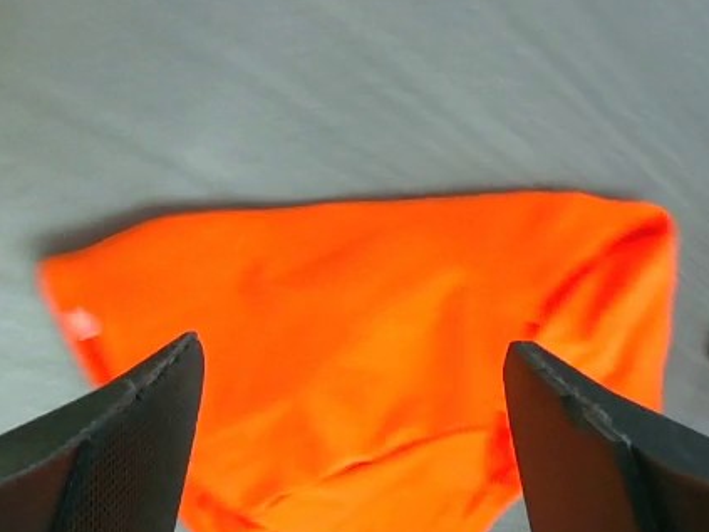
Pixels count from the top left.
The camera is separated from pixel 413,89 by 13 in.
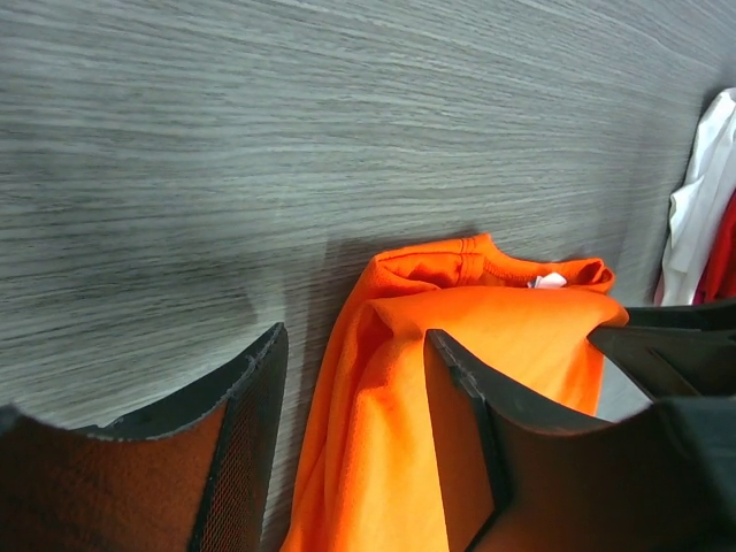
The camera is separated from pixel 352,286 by 7 in.
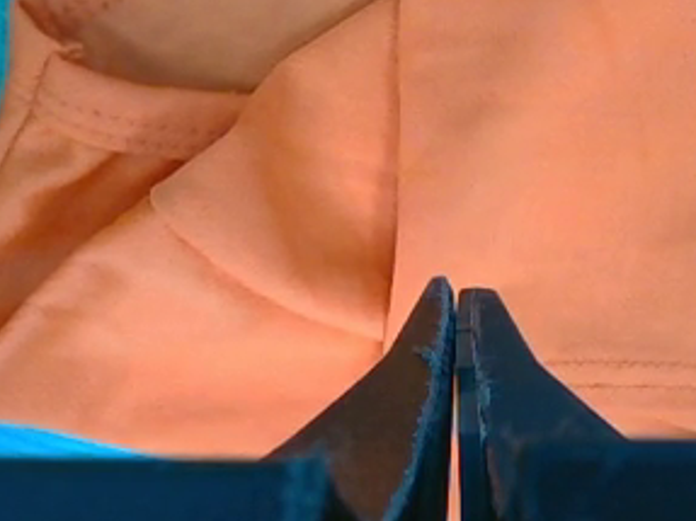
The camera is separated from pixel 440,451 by 3 in.
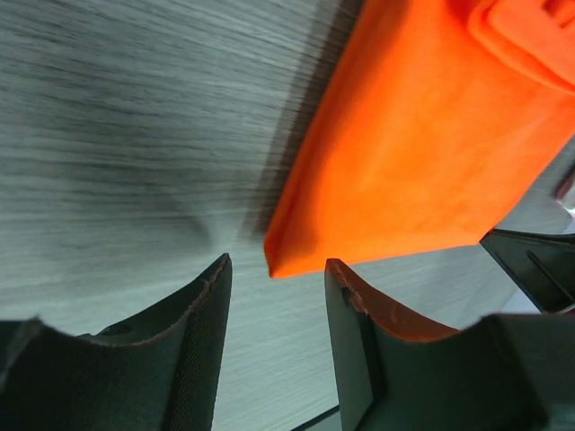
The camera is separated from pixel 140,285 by 6 in.
